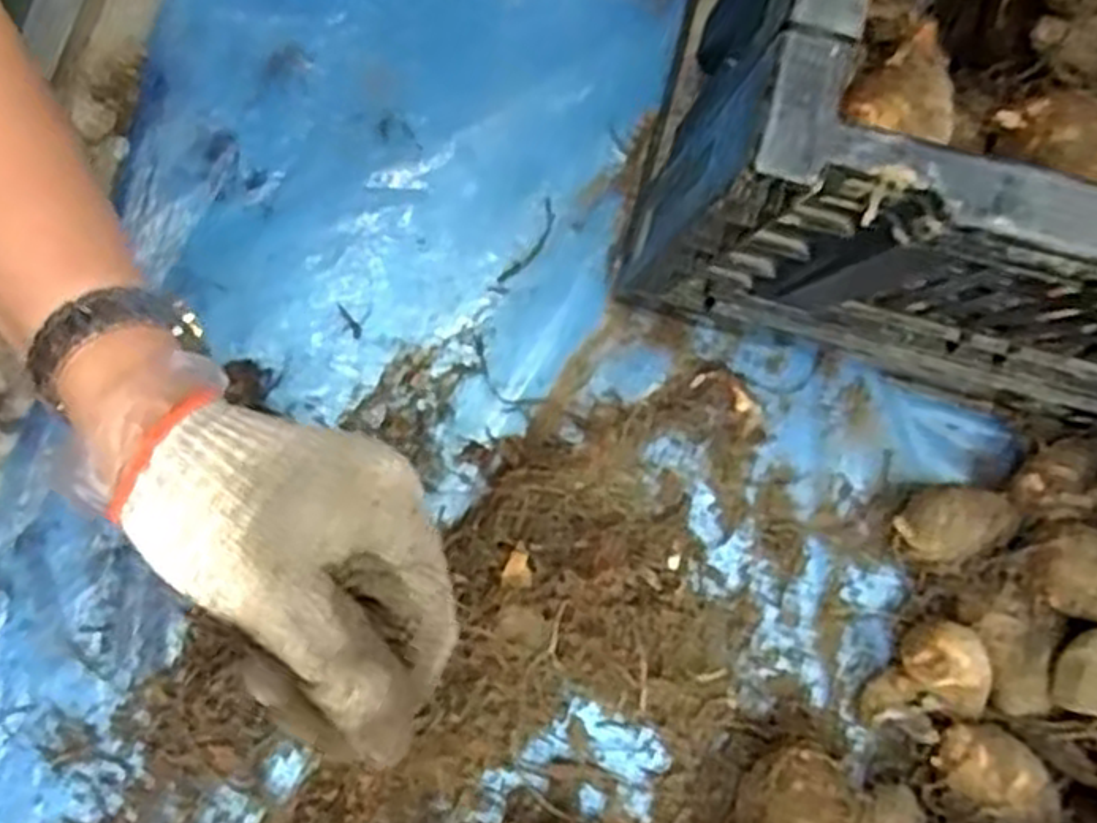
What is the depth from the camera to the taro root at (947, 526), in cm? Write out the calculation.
Edges: (891, 523), (1019, 523)
True size across the view ≈ 5.2 cm
Apparent size = 1019 - 891 = 128 px
Focal length ≈ 1030 px
Distance = focal length × true size / apparent size = 1030 × 5.2 / 128 = 41.8 cm
